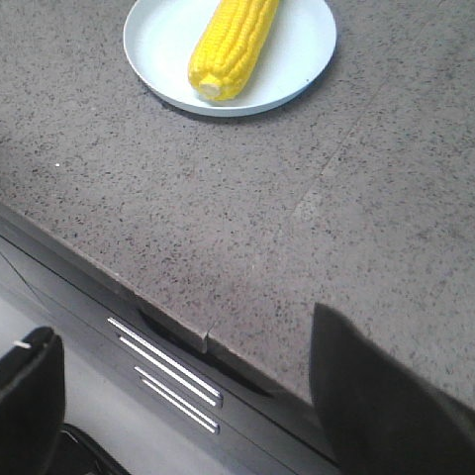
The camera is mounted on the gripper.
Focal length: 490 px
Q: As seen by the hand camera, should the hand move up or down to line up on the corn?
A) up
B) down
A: A
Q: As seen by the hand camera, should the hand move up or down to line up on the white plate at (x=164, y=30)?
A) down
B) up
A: B
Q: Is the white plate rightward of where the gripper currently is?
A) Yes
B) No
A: B
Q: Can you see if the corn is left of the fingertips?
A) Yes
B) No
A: B
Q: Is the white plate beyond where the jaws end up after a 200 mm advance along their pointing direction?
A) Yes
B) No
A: A
